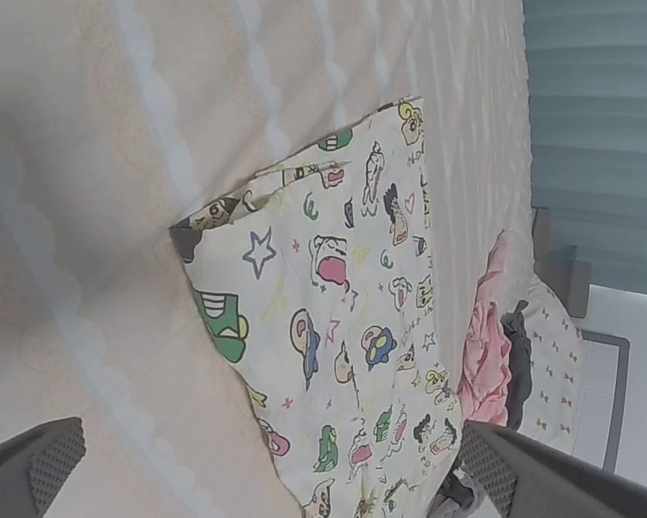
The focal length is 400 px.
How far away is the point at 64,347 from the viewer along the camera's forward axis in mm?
150

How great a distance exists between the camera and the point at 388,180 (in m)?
0.36

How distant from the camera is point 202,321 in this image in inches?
8.46

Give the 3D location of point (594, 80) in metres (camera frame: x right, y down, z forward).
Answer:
(0.969, -0.603, 1.202)

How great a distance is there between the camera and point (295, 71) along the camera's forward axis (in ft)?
0.80

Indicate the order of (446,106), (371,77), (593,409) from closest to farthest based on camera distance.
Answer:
(371,77)
(446,106)
(593,409)

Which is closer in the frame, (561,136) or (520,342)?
(520,342)

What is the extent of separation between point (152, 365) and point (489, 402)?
2.469 feet

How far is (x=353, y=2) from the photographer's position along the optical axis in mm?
287

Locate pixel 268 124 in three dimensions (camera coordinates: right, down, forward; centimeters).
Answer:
(-3.2, -8.1, 23.1)

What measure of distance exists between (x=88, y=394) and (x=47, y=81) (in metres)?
0.14

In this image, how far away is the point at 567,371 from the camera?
4.374 feet

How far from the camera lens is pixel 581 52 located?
3.819 ft

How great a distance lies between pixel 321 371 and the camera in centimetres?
29.4

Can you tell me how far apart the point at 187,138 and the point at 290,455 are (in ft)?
0.74

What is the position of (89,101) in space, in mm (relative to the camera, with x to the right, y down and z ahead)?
(-96, -65, 141)

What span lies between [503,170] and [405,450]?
620 millimetres

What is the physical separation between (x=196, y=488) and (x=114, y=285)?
0.494ft

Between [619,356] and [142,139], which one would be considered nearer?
[142,139]

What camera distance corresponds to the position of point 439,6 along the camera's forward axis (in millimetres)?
442

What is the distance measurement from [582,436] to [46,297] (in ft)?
5.27

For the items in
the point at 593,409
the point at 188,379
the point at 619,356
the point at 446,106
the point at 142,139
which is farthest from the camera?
the point at 619,356

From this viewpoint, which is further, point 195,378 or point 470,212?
point 470,212
